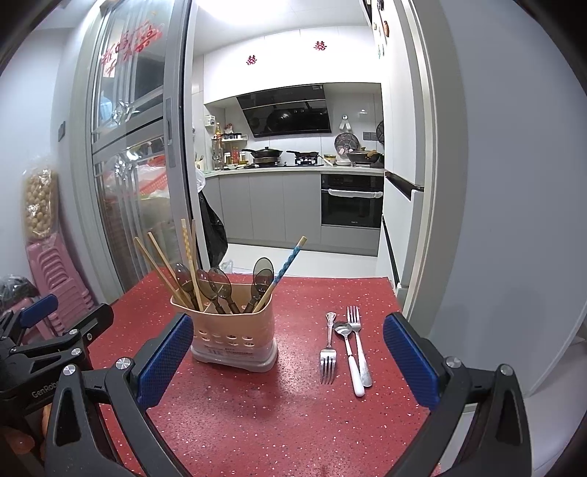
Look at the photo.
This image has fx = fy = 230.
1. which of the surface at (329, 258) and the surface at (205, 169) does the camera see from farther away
the surface at (205, 169)
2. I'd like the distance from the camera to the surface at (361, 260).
1.88 meters
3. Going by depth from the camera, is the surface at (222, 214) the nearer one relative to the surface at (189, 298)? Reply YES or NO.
NO
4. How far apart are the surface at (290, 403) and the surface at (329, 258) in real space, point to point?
1.71 meters
